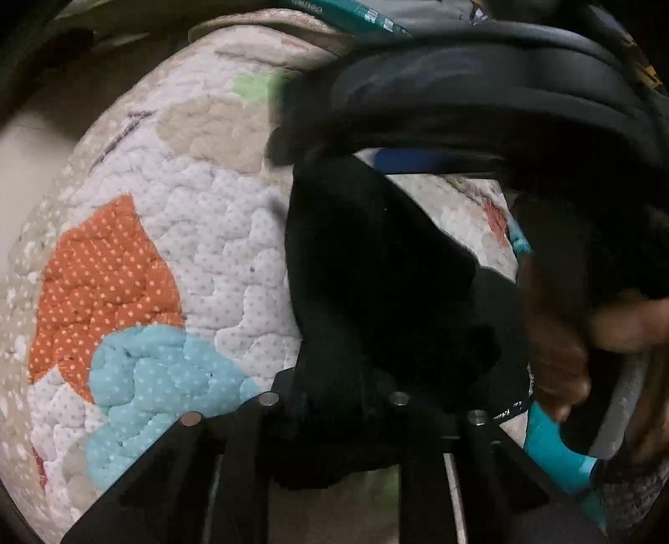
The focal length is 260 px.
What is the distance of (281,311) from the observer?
121 mm

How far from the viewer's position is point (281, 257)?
131mm

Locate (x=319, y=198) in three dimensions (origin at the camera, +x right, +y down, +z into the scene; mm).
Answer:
(-7, -45, 133)

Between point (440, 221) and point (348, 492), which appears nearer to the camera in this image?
point (348, 492)

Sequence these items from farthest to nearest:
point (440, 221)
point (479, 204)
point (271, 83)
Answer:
point (479, 204)
point (440, 221)
point (271, 83)

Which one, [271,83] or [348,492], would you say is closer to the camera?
[348,492]

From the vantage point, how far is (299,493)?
9.0 centimetres

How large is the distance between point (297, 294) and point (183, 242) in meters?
0.062

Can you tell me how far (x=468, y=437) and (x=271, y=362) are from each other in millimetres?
86

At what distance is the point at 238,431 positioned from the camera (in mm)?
65

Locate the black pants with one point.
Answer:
(376, 293)

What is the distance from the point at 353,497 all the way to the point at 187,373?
0.106 meters

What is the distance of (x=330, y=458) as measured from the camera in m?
0.082

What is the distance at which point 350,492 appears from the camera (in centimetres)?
10.2

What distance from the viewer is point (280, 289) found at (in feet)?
0.410

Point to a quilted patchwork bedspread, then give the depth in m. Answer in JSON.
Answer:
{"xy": [176, 234], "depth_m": 0.102}

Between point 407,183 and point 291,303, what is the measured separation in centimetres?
19.4

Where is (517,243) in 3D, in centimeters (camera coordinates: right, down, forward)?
(32.4, -6.8, 36.7)

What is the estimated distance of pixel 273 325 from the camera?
117 millimetres
